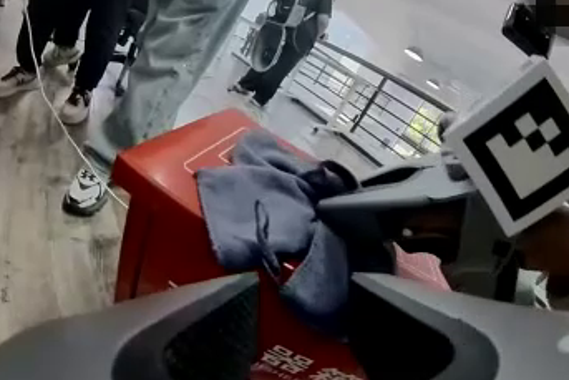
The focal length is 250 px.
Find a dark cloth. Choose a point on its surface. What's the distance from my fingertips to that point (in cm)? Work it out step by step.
Where the fingertips would meet: pixel (320, 271), depth ≈ 11.0 cm
Dark cloth: pixel (257, 201), depth ≈ 19.1 cm
Forward = object depth - fingertip depth = 19.1 - 11.0 = 8.1 cm
Right of the fingertips ≈ -4.3 cm
Down from the fingertips ≈ -1.8 cm
Distance = √(forward² + right² + down²) = √(8.1² + (-4.3)² + (-1.8)²) = 9.3 cm
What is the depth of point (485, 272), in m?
0.13
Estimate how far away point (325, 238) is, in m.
0.18
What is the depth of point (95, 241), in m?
0.57
